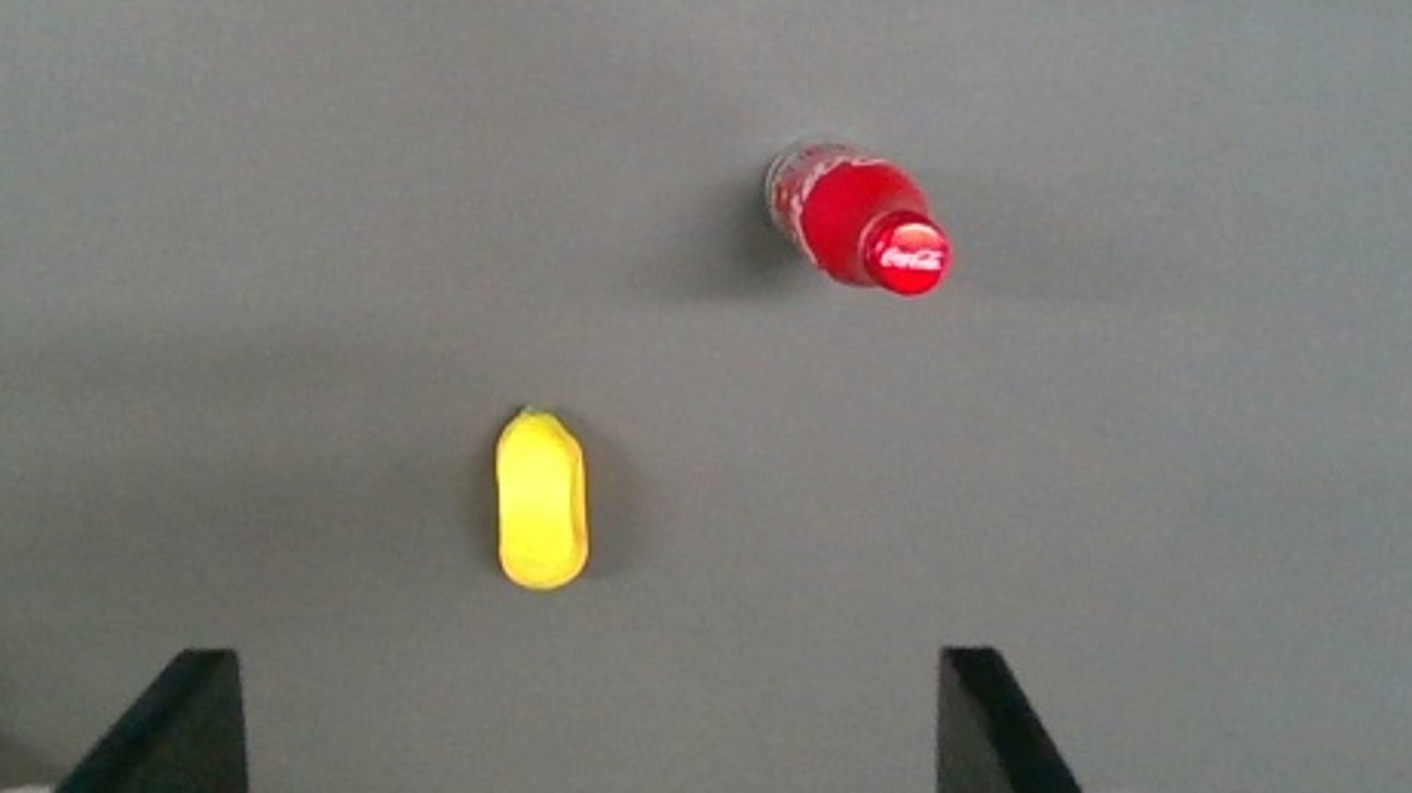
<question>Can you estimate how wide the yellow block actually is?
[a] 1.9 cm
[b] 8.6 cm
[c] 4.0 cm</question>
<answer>c</answer>
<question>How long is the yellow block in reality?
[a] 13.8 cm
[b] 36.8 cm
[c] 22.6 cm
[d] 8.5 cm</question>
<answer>d</answer>
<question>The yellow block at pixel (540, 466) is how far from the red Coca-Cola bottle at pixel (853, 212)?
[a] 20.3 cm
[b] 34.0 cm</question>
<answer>a</answer>
